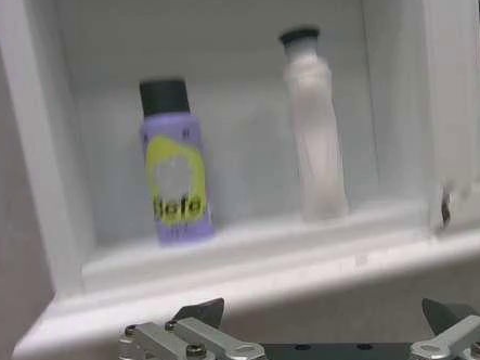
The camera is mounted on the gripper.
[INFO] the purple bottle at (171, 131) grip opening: 4.1 cm
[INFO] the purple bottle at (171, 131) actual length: 11.7 cm
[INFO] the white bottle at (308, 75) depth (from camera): 31.8 cm
